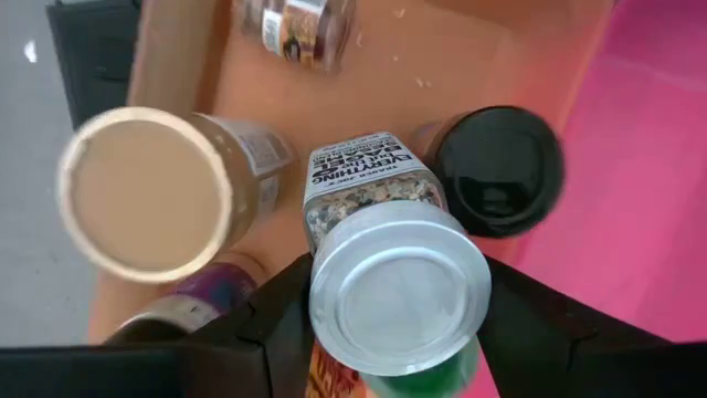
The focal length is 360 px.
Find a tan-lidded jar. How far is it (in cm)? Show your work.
Pixel: (170, 177)
Edge pixels: (161, 282), (181, 117)
Span in pixels = sqrt((181 - 161)^2 + (282 - 117)^2) = 166 px
Real span: about 5.4 cm
Distance = focal length * real span / span in pixels = 360 * 5.4 / 166 = 11.7 cm
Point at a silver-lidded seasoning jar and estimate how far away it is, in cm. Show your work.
Pixel: (367, 171)
Edge pixels: (304, 204), (423, 165)
Span in pixels = sqrt((423 - 304)^2 + (204 - 165)^2) = 125 px
Real span: about 3.6 cm
Distance = focal length * real span / span in pixels = 360 * 3.6 / 125 = 10.4 cm
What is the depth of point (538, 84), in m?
0.191
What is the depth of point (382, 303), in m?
0.082
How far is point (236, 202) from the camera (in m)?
0.118
